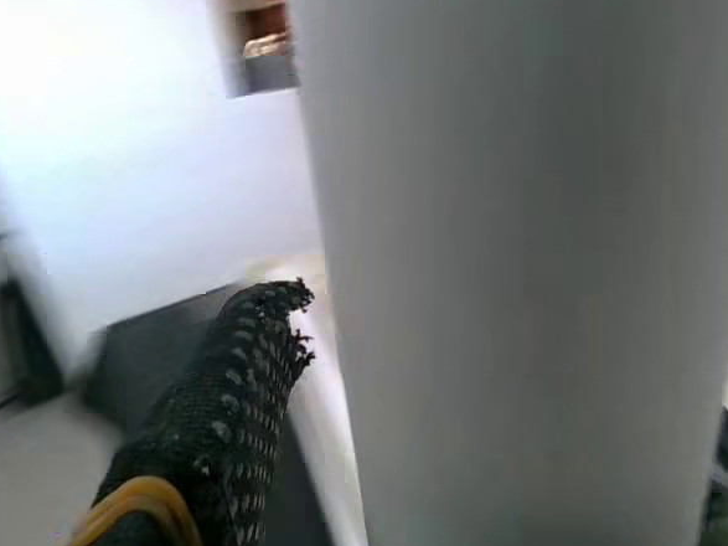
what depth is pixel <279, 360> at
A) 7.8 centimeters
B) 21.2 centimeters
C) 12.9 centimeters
A

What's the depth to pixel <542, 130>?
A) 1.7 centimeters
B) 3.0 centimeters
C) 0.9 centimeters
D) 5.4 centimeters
D

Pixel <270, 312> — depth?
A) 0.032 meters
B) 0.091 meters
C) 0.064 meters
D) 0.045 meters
B

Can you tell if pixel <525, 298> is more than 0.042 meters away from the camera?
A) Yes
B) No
A

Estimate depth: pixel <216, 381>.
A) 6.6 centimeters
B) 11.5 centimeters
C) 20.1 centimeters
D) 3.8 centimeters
A

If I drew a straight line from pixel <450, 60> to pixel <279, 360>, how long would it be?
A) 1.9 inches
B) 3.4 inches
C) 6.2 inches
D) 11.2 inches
A

